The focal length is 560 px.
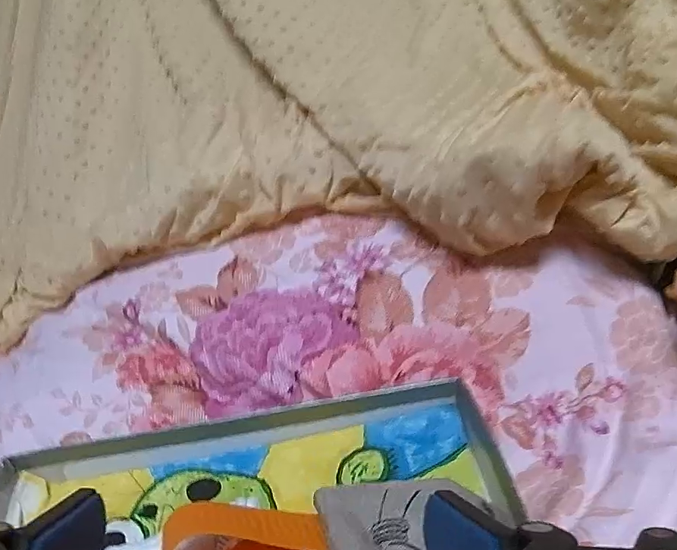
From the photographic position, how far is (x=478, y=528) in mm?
106

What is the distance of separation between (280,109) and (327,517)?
43.9 centimetres

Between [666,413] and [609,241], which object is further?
[609,241]

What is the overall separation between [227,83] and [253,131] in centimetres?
9.4

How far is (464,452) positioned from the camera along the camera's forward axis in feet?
1.16

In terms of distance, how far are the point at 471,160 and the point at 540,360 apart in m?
0.15

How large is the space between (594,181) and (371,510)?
0.29 meters

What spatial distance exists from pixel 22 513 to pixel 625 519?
0.42m

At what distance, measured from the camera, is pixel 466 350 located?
0.40m

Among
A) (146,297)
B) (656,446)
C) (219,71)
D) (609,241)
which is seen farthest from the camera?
(219,71)

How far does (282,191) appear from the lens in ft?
1.61

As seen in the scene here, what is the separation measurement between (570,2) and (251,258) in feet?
1.40

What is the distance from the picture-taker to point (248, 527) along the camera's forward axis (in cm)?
24.8

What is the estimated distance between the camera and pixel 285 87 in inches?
22.11

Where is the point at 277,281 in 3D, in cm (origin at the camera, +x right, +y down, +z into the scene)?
(-5.1, 0.6, 47.1)

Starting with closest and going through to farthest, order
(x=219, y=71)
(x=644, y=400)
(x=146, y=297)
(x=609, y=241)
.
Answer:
1. (x=644, y=400)
2. (x=609, y=241)
3. (x=146, y=297)
4. (x=219, y=71)

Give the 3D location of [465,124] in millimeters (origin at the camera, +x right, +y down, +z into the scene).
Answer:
(102, -120, 427)

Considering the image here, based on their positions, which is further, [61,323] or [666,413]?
[61,323]

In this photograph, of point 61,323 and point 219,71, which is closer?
point 61,323

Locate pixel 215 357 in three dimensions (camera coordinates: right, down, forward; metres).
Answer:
(-0.099, 0.066, 0.444)

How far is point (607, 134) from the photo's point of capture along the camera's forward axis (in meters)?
0.38

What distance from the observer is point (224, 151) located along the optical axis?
530 mm

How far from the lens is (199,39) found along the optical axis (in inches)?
24.77
